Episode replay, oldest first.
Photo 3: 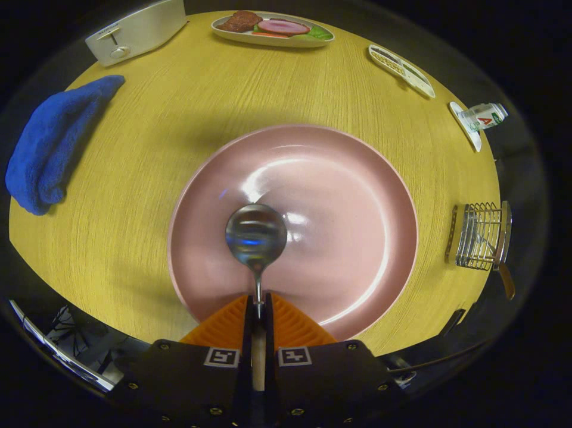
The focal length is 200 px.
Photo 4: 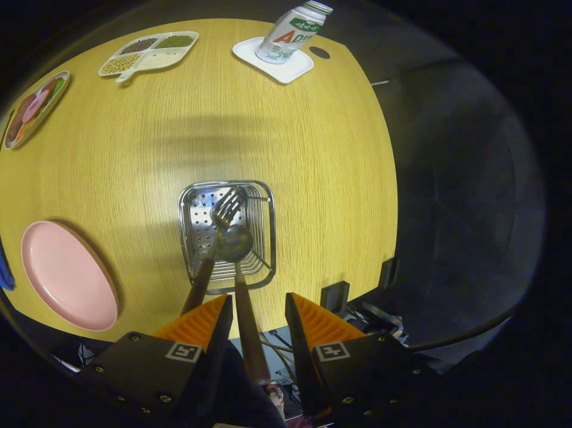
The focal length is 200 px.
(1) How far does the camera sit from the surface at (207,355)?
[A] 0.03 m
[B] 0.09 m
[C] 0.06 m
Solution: C
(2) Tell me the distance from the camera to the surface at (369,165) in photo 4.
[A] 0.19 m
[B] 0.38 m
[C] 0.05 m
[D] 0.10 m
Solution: B
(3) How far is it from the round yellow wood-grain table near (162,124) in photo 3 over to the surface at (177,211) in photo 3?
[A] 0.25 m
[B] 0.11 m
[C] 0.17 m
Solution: B
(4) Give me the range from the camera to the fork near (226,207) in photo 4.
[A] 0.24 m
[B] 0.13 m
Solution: A
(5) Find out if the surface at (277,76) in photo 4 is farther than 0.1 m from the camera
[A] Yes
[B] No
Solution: A
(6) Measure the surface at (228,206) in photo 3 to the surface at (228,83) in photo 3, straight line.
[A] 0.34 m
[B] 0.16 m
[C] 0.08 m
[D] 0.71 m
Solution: B
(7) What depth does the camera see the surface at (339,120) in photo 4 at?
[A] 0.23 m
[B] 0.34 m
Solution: B
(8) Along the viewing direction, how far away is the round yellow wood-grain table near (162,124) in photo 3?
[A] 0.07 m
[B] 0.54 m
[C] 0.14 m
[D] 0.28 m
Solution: C
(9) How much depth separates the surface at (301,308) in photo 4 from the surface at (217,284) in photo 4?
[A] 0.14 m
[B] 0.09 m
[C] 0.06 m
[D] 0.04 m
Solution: A
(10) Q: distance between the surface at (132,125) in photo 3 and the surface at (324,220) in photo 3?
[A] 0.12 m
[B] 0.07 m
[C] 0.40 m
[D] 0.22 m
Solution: D
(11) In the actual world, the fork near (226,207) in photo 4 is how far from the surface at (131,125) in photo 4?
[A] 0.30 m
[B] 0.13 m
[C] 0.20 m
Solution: C
